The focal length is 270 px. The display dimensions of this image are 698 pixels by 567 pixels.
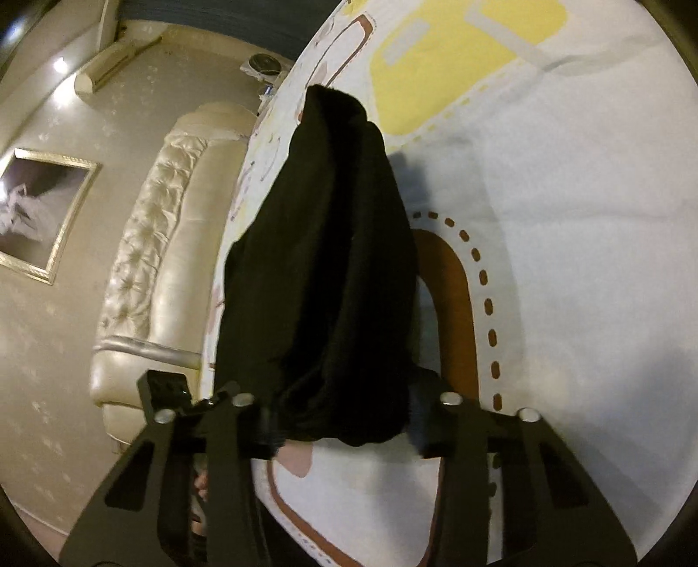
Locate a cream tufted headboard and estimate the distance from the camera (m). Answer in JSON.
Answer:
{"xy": [144, 244], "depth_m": 0.991}

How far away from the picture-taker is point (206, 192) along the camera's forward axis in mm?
1156

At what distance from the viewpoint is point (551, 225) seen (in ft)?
0.228

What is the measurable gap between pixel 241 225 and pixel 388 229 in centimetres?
69.7

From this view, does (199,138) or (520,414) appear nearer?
(520,414)

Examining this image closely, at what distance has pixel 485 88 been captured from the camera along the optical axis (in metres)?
0.097

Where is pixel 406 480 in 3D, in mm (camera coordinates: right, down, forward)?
(27, 92, 96)

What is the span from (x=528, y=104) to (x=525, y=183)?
4.1cm

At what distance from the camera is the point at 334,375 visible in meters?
0.090

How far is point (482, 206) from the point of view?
0.315ft

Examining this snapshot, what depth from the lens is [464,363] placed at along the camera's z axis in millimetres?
91

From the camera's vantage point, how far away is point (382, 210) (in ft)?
0.349

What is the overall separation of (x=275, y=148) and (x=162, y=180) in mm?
1028

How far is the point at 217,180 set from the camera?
1.197 metres

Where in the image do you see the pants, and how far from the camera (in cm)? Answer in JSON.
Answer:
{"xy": [323, 271], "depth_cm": 10.5}

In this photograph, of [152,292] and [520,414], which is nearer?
[520,414]

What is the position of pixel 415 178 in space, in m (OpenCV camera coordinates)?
(0.037, -0.056, 0.135)

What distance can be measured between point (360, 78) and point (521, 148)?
0.233 metres
